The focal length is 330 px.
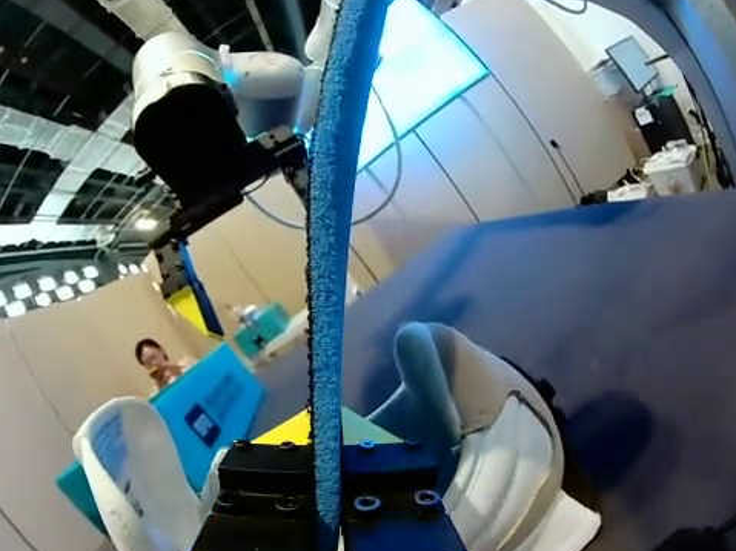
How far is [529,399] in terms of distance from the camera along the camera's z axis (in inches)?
3.65

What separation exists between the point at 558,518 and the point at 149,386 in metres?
2.509

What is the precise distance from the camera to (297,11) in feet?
13.703

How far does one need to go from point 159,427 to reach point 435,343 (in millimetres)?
122

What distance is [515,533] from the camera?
0.240 ft

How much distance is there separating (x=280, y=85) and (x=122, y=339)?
7.922 ft

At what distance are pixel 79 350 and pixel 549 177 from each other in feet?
11.489

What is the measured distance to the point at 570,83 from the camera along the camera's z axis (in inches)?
71.73

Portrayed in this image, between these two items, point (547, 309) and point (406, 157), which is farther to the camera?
point (406, 157)

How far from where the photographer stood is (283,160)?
20.4 cm

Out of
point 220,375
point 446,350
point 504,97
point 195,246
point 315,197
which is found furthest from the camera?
point 195,246

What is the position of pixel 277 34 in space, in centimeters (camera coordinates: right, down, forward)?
(-146.5, -437.2, 449.8)

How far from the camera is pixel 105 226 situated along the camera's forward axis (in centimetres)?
551.4

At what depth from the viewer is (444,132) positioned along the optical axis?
200.6 centimetres

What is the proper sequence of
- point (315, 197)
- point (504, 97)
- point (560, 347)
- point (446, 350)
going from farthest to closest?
1. point (504, 97)
2. point (560, 347)
3. point (446, 350)
4. point (315, 197)

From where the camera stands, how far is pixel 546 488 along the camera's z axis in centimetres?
8.0

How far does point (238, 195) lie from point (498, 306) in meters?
0.295

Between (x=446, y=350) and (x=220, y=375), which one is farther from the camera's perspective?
(x=220, y=375)

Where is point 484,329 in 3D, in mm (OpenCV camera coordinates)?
(126, 56, 329)

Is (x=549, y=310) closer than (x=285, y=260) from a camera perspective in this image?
Yes

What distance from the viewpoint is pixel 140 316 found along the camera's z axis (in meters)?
2.138

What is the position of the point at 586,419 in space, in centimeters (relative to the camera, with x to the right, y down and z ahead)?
(13.0, 8.1, 14.5)

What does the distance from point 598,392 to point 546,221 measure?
386 mm
